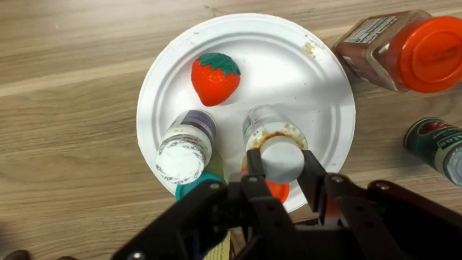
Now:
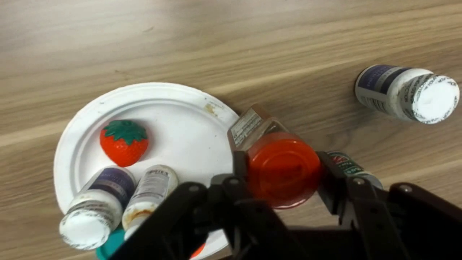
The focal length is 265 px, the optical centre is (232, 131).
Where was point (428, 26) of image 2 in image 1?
out of view
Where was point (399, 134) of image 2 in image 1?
out of view
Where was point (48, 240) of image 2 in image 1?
[118, 182]
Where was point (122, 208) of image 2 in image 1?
[212, 147]
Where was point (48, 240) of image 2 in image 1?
[117, 183]
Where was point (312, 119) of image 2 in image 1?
hidden
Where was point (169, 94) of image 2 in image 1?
[267, 28]
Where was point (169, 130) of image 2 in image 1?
[256, 74]
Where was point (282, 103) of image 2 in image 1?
hidden
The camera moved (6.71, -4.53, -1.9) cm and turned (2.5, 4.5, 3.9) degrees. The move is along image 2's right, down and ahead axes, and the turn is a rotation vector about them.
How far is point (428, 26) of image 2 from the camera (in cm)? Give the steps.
Same point in image 1: out of view, so can't triangulate
Estimated depth ~ 27.5 cm
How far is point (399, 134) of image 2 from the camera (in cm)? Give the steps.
Same point in image 1: out of view, so can't triangulate
Estimated depth ~ 31.3 cm
